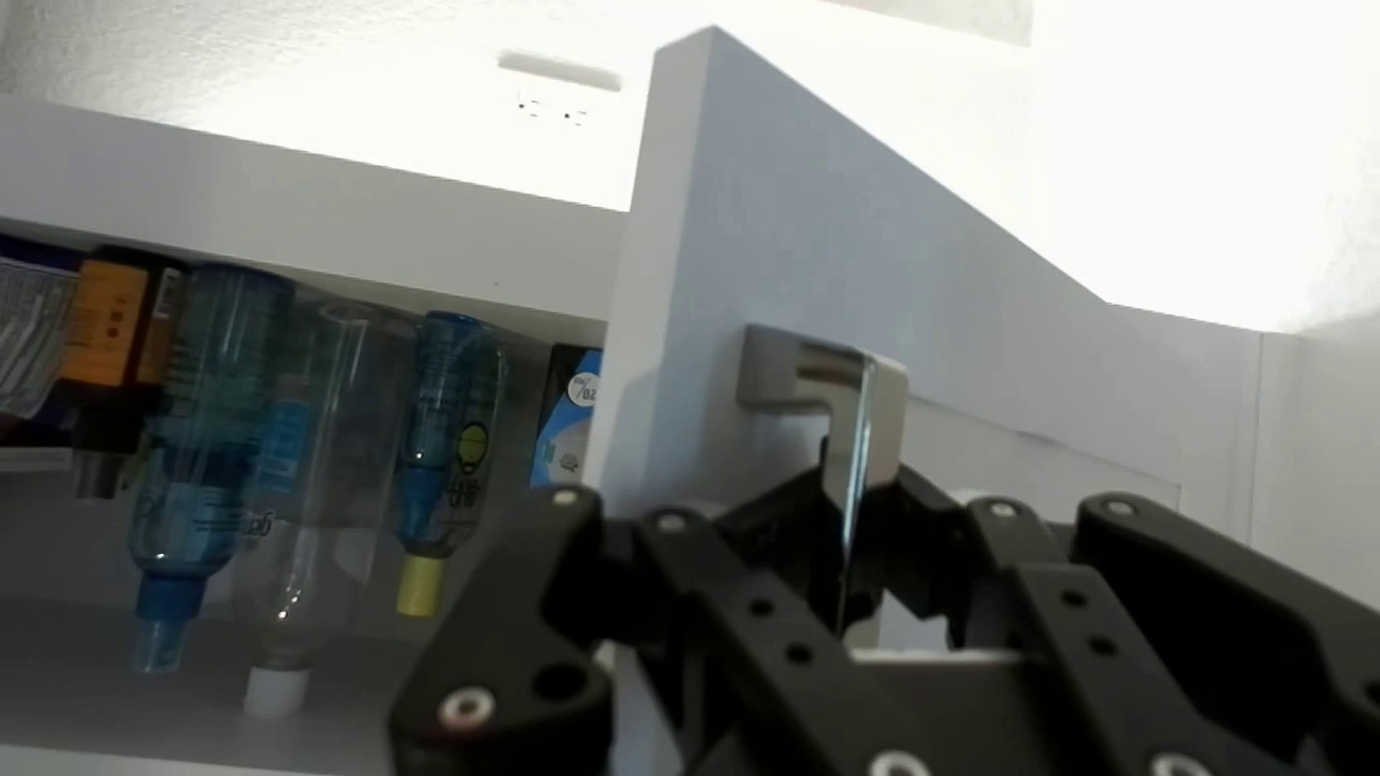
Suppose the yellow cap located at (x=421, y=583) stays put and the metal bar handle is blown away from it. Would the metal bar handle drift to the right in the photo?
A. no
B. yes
B
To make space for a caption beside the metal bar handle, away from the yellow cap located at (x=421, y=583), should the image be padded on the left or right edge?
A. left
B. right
B
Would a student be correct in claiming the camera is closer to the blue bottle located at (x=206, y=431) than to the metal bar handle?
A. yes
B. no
B
